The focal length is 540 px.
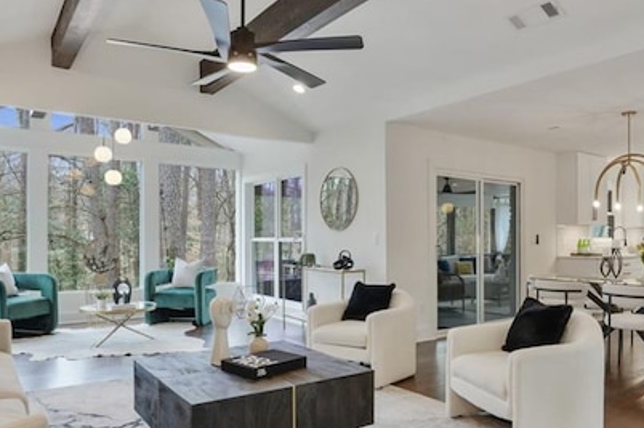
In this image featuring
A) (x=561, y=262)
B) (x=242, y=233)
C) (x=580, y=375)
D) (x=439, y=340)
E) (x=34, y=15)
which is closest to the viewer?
(x=580, y=375)

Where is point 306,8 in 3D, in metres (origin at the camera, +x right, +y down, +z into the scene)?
(-0.10, -1.51, 4.01)

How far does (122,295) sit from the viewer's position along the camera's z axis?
655 cm

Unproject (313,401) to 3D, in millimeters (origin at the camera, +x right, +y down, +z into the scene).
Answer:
(-42, 981, 2798)

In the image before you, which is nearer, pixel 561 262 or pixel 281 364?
pixel 281 364

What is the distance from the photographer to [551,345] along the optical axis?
2999 millimetres

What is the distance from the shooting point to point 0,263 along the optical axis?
7.29 meters

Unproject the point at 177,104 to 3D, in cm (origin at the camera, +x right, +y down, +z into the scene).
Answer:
(-163, -123, 626)

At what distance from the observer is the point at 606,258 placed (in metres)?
6.57

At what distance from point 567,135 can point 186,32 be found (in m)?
4.64

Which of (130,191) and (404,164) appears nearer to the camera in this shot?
(404,164)

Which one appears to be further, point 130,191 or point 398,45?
point 130,191

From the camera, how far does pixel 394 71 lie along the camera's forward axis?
527 centimetres

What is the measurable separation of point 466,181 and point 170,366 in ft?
15.5

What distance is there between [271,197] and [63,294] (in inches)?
126

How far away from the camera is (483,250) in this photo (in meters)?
6.88

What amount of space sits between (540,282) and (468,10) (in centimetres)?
282

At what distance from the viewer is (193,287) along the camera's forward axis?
7.26 meters

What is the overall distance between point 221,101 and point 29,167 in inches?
115

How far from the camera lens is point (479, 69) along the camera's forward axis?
4845mm

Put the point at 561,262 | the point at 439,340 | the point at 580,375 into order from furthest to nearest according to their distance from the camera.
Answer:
the point at 561,262, the point at 439,340, the point at 580,375

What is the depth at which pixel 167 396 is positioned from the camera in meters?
2.74

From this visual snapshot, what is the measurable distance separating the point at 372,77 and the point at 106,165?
14.7 ft
